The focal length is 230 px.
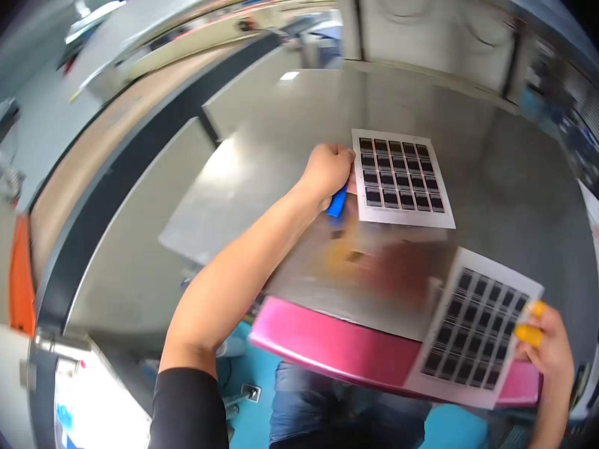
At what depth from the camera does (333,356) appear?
9.77 inches

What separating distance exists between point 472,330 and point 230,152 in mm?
564

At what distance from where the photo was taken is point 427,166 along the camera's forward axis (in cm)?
33.3

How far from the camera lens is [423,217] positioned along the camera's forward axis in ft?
0.950

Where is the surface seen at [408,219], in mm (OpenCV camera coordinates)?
(149, -8, 289)

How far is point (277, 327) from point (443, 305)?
210mm

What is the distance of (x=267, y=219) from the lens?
261 millimetres

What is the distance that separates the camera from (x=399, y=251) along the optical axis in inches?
11.67

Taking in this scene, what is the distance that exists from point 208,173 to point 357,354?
1.405 ft

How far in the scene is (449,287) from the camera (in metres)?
0.222

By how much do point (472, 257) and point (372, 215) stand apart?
14.5cm

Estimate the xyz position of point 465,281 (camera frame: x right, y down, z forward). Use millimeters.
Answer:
(200, 66, 216)

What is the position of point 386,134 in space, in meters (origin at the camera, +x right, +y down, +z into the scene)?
(0.152, -0.159, 0.362)

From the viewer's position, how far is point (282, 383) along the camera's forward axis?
489mm

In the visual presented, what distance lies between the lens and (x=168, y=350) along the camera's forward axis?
0.660ft

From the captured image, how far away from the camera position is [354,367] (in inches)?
9.35
